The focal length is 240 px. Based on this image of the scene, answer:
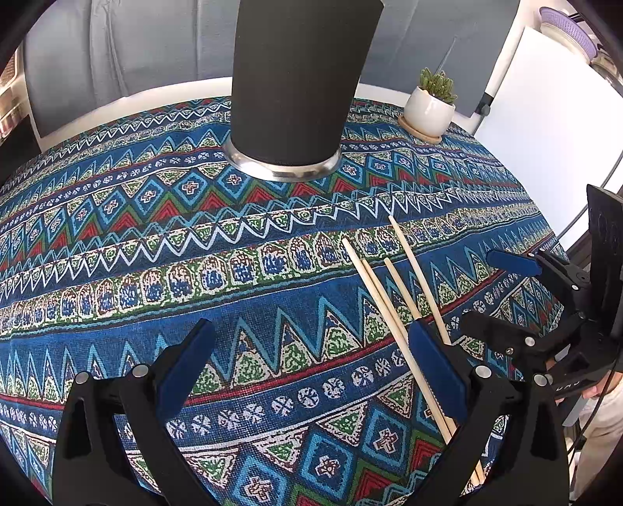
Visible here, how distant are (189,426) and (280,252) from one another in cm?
11.7

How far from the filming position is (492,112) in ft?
1.76

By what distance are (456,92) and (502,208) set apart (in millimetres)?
469

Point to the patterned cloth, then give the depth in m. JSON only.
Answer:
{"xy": [195, 249], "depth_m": 0.143}

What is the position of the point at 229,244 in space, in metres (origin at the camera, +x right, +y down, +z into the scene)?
(-0.052, -0.006, 0.149)

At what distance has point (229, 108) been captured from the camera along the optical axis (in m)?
0.25

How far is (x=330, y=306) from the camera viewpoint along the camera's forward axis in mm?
139

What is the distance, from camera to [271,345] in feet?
0.39

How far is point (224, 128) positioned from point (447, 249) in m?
0.26

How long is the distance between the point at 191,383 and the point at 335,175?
19.7 cm

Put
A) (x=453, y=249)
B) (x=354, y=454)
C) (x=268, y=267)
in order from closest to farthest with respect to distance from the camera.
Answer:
1. (x=354, y=454)
2. (x=268, y=267)
3. (x=453, y=249)

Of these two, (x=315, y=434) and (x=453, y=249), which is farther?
(x=453, y=249)

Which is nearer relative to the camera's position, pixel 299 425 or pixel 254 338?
pixel 299 425

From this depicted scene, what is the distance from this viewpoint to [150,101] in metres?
0.30

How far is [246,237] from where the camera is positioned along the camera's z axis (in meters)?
0.16

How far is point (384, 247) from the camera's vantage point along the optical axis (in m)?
0.17

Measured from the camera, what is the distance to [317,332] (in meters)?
0.13

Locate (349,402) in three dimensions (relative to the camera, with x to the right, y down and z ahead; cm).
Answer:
(2.1, 8.0, 10.9)
